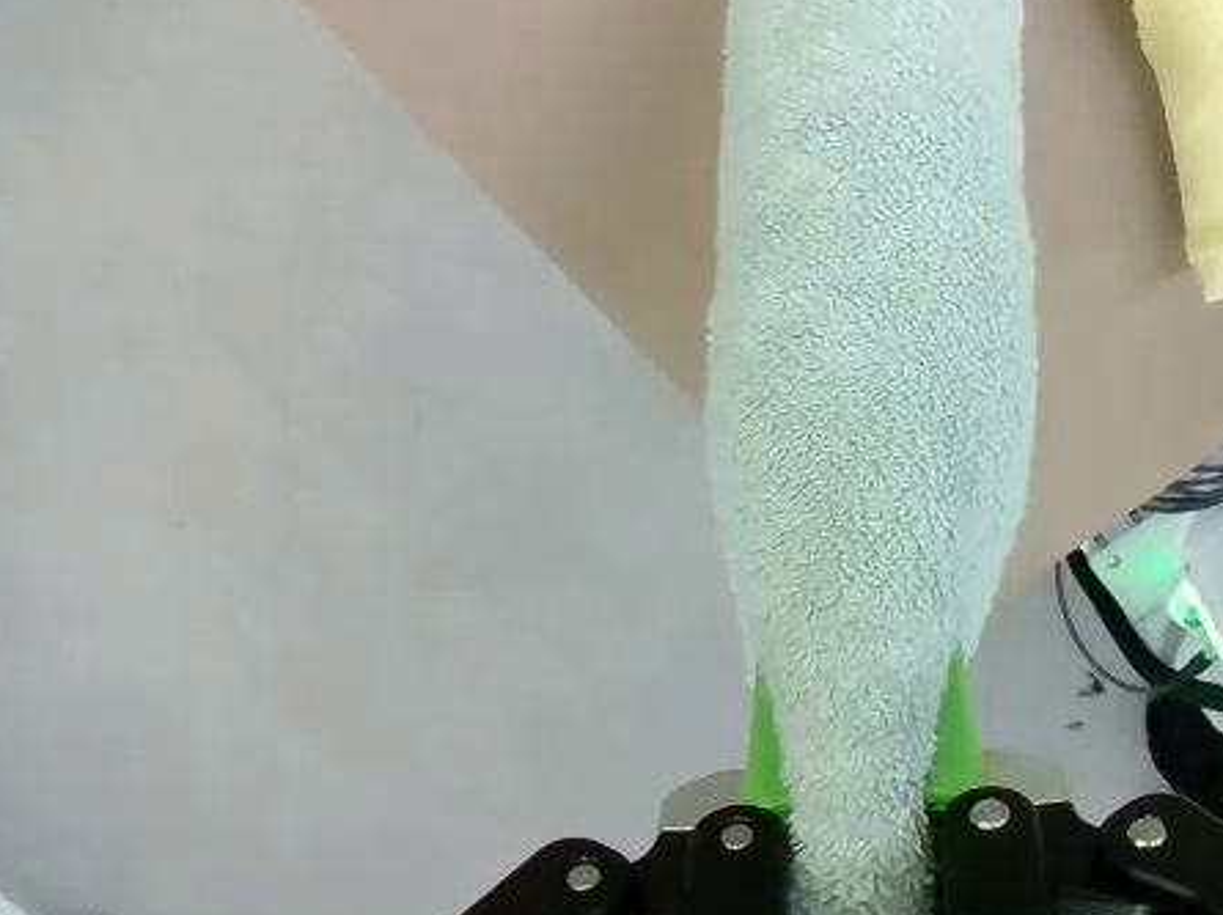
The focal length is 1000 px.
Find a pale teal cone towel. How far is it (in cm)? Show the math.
Location: (875, 336)
Opposite edges: (707, 417), (1034, 417)
Span in the image = 1034 - 707 = 327 px
Actual span ≈ 5.0 cm
Depth = focal length * actual span / span in the image = 1000 * 5.0 / 327 = 15.3 cm
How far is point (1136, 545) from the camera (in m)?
0.66
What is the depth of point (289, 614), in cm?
168.9
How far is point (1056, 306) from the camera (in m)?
0.45
